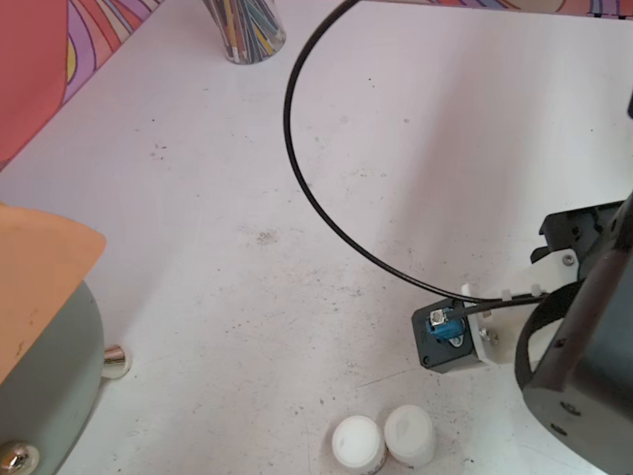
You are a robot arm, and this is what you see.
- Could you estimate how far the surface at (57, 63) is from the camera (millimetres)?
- 710 millimetres
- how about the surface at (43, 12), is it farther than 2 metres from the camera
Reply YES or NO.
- NO
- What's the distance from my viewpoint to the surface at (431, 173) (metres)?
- 0.444 metres
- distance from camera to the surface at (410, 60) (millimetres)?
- 558 millimetres
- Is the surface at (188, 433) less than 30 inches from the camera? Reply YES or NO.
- YES
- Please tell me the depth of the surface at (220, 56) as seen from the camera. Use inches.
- 26.3 inches
